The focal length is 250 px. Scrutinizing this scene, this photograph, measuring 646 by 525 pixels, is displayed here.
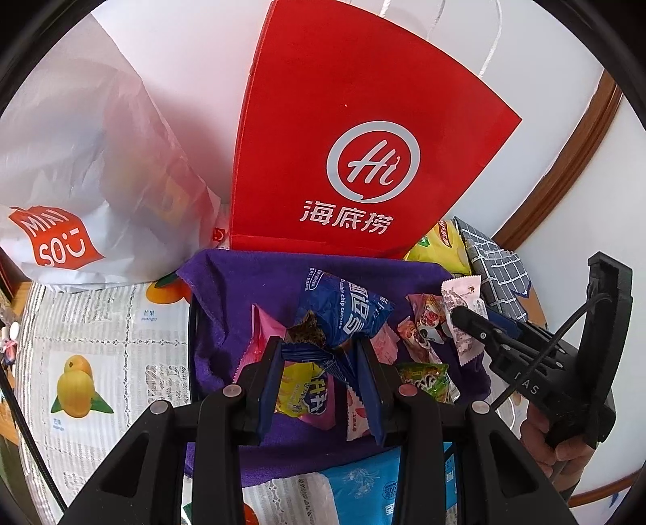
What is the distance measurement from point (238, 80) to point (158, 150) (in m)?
0.122

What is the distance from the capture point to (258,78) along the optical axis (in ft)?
0.371

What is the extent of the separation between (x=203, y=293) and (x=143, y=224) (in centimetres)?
8.5

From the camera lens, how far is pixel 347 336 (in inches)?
4.48

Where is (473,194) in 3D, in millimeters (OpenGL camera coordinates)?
(321, 178, -418)

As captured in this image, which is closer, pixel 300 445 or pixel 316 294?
pixel 316 294

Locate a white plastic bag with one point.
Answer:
[81,170]

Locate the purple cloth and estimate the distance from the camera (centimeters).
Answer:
(242,291), 25.4 centimeters

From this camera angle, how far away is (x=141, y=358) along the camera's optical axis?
0.182m

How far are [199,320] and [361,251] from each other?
0.628 feet

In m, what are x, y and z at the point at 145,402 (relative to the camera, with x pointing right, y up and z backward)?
(-0.155, -0.109, -0.162)

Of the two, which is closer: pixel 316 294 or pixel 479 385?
pixel 316 294

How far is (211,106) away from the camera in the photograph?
20.4 cm

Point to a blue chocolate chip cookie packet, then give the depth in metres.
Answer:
(343,315), 0.115 metres

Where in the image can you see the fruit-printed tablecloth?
(101,347)

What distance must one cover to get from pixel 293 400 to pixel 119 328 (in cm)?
18.7

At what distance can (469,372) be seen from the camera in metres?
0.266

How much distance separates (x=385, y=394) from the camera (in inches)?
2.84

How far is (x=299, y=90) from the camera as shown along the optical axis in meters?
0.126

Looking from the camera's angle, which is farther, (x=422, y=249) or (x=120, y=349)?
(x=422, y=249)

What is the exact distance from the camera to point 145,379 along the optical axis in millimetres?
173
